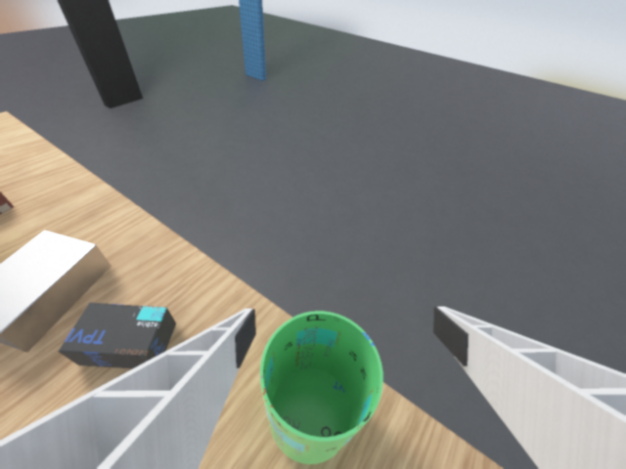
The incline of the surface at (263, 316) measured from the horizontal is 0°.
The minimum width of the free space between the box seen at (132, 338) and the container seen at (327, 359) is 9.6 centimetres.
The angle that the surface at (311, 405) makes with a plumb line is 90°.
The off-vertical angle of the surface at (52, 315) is 0°.
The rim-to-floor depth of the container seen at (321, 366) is 9.4 centimetres.
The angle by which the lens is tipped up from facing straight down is 44°.
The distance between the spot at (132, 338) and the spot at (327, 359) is 15.2 centimetres.
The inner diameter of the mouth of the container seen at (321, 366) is 6.2 centimetres.
